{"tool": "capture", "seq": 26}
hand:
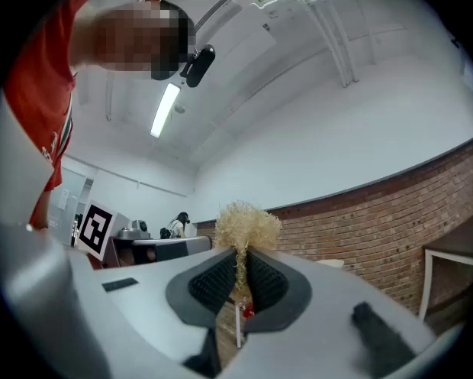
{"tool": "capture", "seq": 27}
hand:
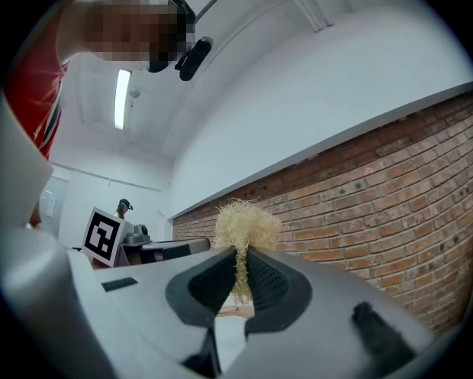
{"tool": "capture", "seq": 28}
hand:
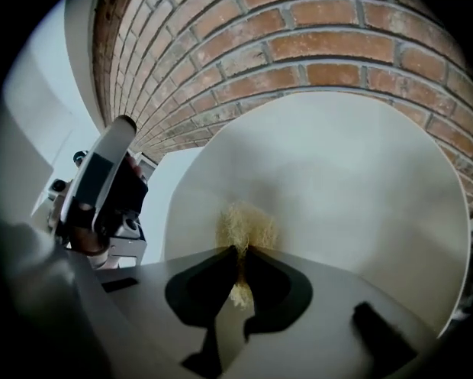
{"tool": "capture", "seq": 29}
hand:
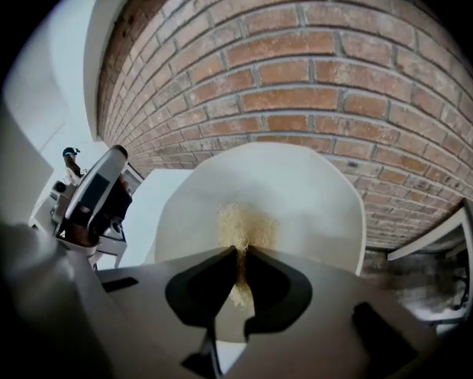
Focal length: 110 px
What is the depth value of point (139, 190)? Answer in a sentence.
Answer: I'd say 0.54 meters.
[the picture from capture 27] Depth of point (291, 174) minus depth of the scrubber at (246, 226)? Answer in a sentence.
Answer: It's 0.59 meters deeper.
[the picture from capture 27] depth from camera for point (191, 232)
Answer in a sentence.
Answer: It's about 1.63 meters away.
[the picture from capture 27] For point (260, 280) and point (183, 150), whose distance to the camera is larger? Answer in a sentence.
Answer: Point (183, 150), it's more distant.
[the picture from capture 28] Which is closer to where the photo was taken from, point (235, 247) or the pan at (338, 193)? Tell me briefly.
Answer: Looks like point (235, 247).
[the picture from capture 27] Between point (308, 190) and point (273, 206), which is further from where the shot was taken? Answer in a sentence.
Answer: It would be point (273, 206).
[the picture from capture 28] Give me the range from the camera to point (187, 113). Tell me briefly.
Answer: Close to 0.41 meters.
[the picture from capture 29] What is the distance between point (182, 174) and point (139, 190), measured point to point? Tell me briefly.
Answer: Looks like 0.32 meters.
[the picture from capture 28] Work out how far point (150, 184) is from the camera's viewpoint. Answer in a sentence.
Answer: Point (150, 184) sits about 0.51 meters away.
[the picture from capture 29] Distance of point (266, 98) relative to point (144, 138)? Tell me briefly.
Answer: About 0.81 meters apart.
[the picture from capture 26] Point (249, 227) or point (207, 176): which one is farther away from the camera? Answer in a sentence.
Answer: The more distant is point (207, 176).
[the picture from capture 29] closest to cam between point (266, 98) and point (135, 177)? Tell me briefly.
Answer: Point (266, 98).
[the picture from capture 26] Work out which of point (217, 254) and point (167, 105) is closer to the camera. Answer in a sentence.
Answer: Point (217, 254) is nearer.
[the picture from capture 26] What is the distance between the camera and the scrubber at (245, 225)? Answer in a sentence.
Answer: The depth is 0.10 meters.
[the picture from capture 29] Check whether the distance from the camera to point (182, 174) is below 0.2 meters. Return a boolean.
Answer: false
